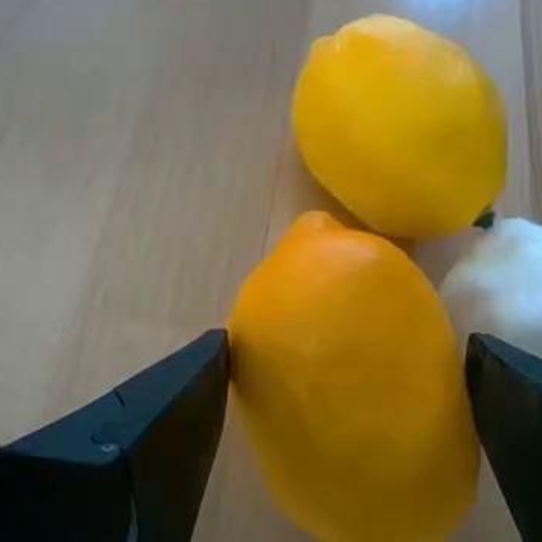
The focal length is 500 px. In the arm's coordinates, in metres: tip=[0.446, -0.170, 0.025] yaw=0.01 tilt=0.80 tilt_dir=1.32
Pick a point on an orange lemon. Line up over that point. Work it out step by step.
Orange lemon: pixel (354, 372)
Going straight down, the gripper lands at: (335, 358)
Error right in the image ≈ -0.001 m
Error up in the image ≈ -0.006 m
Image right, in the arm's axes = (cos(yaw), sin(yaw)) = (cos(0.01), sin(0.01)) = (1.000, 0.010)
Image up, in the arm's axes = (-sin(yaw), cos(yaw)) = (-0.010, 1.000)
Move = error right × image right + error up × image up = -0.001 × (1.000, 0.010) + (-0.006) × (-0.010, 1.000) = (-0.001, -0.006) m
Target = tip + move = (0.446, -0.170) + (-0.001, -0.006) = (0.445, -0.176) m
Distance to move = √((-0.001)² + (-0.006)²) = 0.006 m
Lined up before the move (within 0.02 m)? 0.006 < 0.02, so yes
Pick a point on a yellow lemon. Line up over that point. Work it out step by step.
Yellow lemon: pixel (406, 121)
Going straight down, the gripper lands at: (335, 358)
Error right in the image ≈ 0.016 m
Error up in the image ≈ 0.057 m
Image right, in the arm's axes = (cos(yaw), sin(yaw)) = (cos(0.01), sin(0.01)) = (1.000, 0.010)
Image up, in the arm's axes = (-sin(yaw), cos(yaw)) = (-0.010, 1.000)
Move = error right × image right + error up × image up = 0.016 × (1.000, 0.010) + 0.057 × (-0.010, 1.000) = (0.015, 0.057) m
Target = tip + move = (0.446, -0.170) + (0.015, 0.057) = (0.461, -0.113) m
Distance to move = √(0.015² + 0.057²) = 0.059 m
Lined up before the move (within 0.02 m)? 0.059 ≥ 0.02, so no
